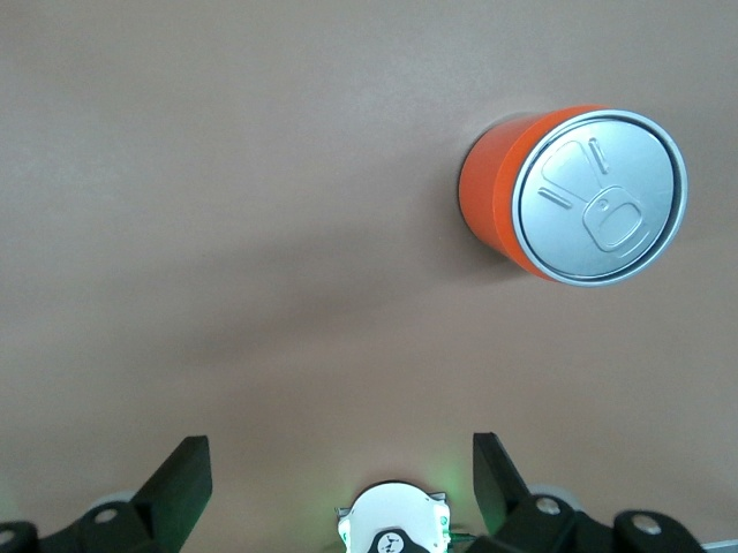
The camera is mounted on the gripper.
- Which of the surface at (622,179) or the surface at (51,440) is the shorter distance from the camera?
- In this photo, of the surface at (622,179) and the surface at (51,440), the one closer to the camera is the surface at (622,179).
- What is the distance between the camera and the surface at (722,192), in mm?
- In camera coordinates, the surface at (722,192) has a depth of 614 mm.
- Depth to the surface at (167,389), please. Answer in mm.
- Relative to the camera, the surface at (167,389) sits at a depth of 684 mm.
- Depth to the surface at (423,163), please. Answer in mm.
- The z-distance from the camera to the surface at (423,163) is 599 mm.
